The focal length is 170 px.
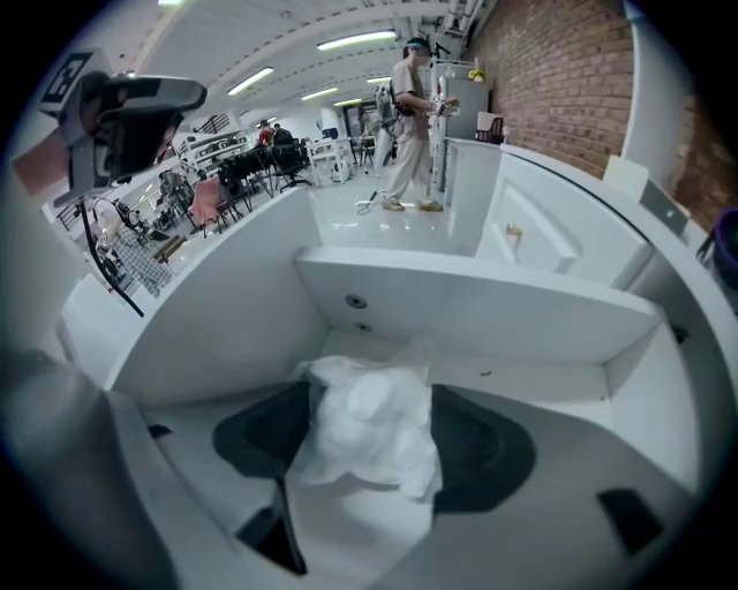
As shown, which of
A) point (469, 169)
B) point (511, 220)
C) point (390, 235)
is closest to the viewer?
point (511, 220)

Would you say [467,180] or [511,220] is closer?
[511,220]

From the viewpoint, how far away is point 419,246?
1284mm

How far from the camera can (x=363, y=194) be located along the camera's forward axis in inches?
89.21

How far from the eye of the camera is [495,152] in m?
0.752

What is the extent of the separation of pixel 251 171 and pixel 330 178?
2102 millimetres

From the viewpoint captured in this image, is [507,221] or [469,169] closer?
[507,221]

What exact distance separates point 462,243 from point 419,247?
1.235 ft

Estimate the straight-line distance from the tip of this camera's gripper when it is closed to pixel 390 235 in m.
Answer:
1.446

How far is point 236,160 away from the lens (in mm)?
1266

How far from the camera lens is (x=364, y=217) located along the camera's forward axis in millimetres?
1727

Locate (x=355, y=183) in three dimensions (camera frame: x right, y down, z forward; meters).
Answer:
(-0.246, -1.961, 2.710)

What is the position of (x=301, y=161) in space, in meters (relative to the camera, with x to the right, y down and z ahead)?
(-1.210, -2.394, 2.524)

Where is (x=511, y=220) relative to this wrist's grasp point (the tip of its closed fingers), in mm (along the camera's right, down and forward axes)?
(280, -201, 161)

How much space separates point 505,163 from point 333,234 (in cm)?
145.6

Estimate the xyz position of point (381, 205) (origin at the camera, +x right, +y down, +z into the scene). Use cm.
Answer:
(13.0, -106.0, 189.0)

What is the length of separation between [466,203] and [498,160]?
0.361 meters

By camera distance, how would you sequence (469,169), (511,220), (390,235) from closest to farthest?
(511,220)
(469,169)
(390,235)

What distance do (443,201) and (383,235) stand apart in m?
1.114

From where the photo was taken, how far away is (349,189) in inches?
98.48

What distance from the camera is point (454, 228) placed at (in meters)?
1.218

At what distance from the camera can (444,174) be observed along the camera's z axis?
6.378ft

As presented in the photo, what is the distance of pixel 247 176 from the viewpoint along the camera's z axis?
1.457m

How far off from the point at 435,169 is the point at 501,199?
2676 mm
